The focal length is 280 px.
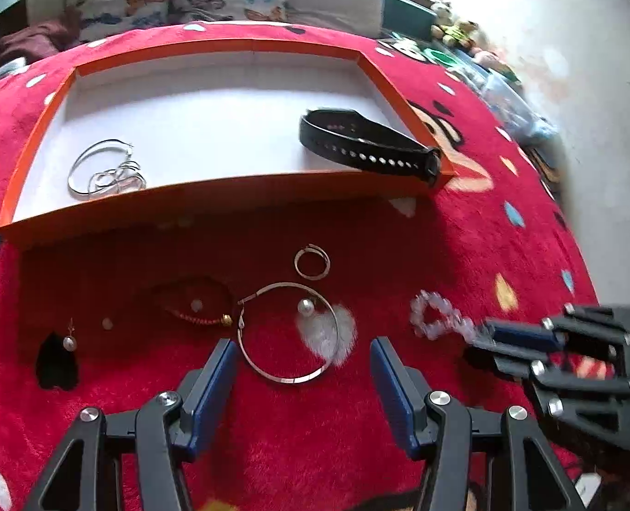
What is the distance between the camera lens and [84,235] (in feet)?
0.375

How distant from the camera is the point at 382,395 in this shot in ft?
0.308

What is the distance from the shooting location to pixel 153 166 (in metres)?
0.142

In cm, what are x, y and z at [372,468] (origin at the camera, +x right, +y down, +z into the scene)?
(2.8, 9.7, 10.1)

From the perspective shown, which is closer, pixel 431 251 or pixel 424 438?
pixel 424 438

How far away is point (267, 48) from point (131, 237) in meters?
0.212

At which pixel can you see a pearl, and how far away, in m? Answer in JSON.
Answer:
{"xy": [304, 307], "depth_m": 0.130}

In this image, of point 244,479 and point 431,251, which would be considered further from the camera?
point 431,251

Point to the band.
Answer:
[367,146]

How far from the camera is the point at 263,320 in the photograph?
0.122 metres

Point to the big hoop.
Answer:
(286, 330)

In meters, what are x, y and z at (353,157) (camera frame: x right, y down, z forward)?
(0.018, -0.046, 0.126)

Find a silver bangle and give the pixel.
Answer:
(105, 171)

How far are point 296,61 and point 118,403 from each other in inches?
11.68

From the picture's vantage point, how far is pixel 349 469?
99mm

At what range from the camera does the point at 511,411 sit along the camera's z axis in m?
0.062

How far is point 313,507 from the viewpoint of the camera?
86 mm

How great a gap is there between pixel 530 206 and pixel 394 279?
240mm

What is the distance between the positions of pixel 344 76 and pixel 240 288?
9.34 inches

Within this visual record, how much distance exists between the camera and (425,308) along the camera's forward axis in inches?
5.80

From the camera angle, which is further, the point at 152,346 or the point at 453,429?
the point at 152,346
